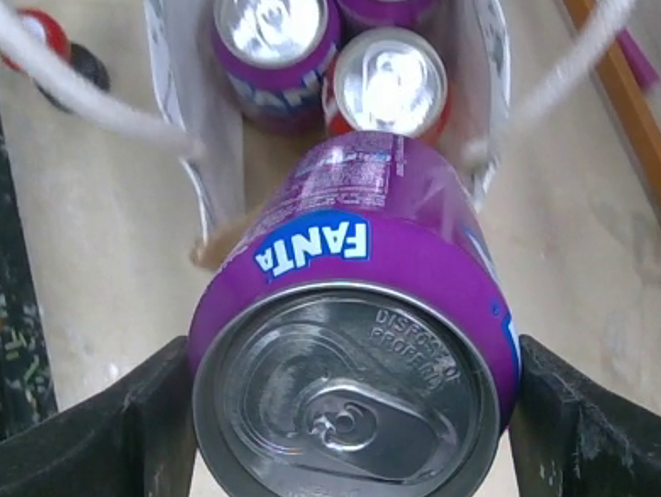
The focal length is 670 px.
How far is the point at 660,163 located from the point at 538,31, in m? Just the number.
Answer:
0.119
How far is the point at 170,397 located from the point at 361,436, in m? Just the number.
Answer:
0.034
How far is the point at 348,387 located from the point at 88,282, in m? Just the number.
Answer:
0.354
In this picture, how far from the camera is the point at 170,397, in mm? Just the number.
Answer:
116
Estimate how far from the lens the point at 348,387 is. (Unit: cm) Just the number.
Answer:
11.3
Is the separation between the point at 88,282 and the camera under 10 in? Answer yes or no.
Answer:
no
